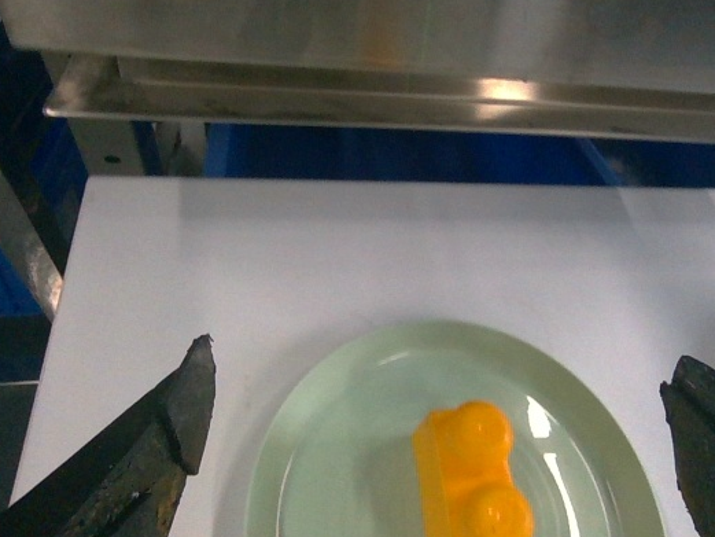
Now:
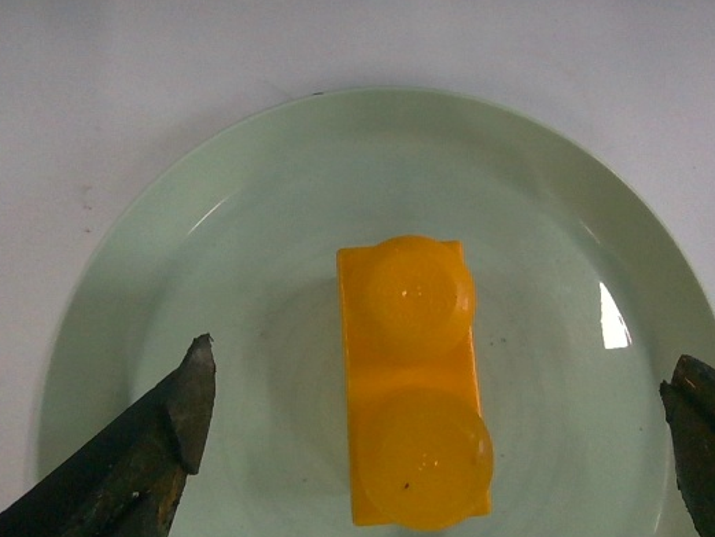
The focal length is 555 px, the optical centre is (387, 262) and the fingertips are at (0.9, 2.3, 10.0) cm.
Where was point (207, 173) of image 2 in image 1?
[331, 370]
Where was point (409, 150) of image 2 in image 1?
[447, 357]
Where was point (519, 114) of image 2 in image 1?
[512, 336]
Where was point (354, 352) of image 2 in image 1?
[445, 469]
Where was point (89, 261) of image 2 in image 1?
[254, 426]
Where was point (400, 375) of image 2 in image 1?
[473, 481]
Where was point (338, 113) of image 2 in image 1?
[408, 335]
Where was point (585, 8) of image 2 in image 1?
[536, 272]
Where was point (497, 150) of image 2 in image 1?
[499, 357]
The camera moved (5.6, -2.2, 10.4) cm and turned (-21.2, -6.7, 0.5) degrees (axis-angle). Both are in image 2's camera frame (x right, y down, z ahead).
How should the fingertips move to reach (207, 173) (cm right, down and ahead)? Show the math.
Same point in image 1: (331, 370)
Lens distortion: small
With the camera's turn undone = (331, 370) rotated by (21.2, 6.7, -0.5) degrees = (397, 162)
Shift in x = 397 - 207 = 190 px
Pixels from centre = 397 - 387 = 10 px
Depth = (focal length · move right - pixels from centre · move ahead) / shift = (555 · 5.6 - 10 · 10.4) / 190 = (3108 - 104) / 190 = 3004 / 190 = 15.8 cm
Right of the camera = (x - centre x) · depth / focal length = (207 - 387) · 15.8 / 555 = -5.1 cm
Down from the camera = (y - centre y) · depth / focal length = (173 - 262) · 15.8 / 555 = -2.5 cm
Offset = (right, down, depth) - fingertips = (-5.1, -2.5, 15.8) - (0.9, 2.3, 10.0) = (-6.0, -4.8, 5.8) cm
Between the fingers? no
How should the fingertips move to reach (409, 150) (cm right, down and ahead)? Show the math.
Same point in image 1: (447, 357)
Lens distortion: small
With the camera's turn undone = (447, 357) rotated by (21.2, 6.7, -0.5) degrees = (515, 148)
Shift in x = 515 - 409 = 106 px
Pixels from centre = 515 - 387 = 128 px
Depth = (focal length · move right - pixels from centre · move ahead) / shift = (555 · 5.6 - 128 · 10.4) / 106 = (3108 - 1331.2) / 106 = 1776.8 / 106 = 16.8 cm
Right of the camera = (x - centre x) · depth / focal length = (409 - 387) · 16.8 / 555 = 0.7 cm
Down from the camera = (y - centre y) · depth / focal length = (150 - 262) · 16.8 / 555 = -3.4 cm
Offset = (right, down, depth) - fingertips = (0.7, -3.4, 16.8) - (0.9, 2.3, 10.0) = (-0.2, -5.7, 6.8) cm
Between the fingers? no
